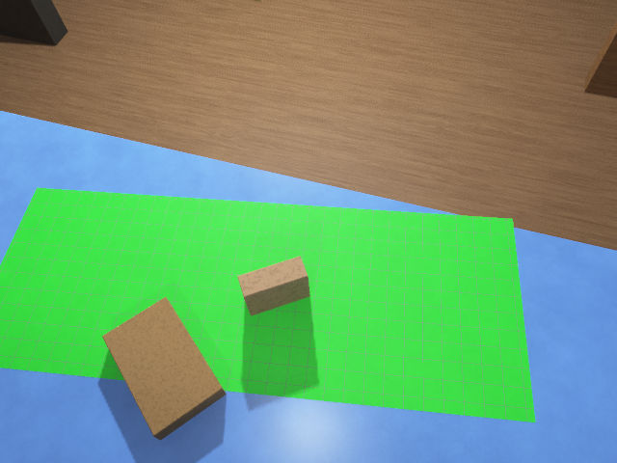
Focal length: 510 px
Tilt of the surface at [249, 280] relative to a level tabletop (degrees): 0 degrees
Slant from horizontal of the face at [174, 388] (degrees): 0 degrees
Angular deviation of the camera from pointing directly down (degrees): 31 degrees
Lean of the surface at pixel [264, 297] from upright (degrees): 0 degrees
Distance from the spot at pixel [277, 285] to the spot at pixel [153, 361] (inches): 6 inches
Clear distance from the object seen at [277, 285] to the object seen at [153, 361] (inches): 3 inches
